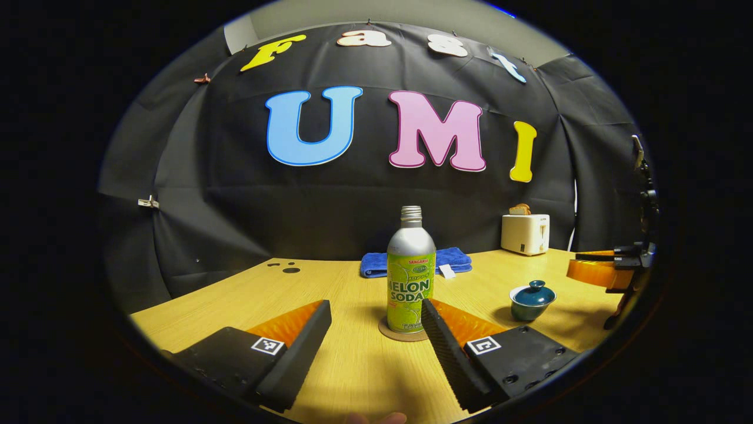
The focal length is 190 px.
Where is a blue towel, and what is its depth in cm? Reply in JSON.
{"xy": [450, 257], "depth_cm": 57.5}
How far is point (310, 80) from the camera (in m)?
0.487
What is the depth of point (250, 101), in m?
0.467
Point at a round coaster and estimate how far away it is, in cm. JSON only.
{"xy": [419, 336], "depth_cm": 21.1}
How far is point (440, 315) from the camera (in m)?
0.111
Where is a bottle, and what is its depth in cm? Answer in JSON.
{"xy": [412, 249], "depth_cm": 21.4}
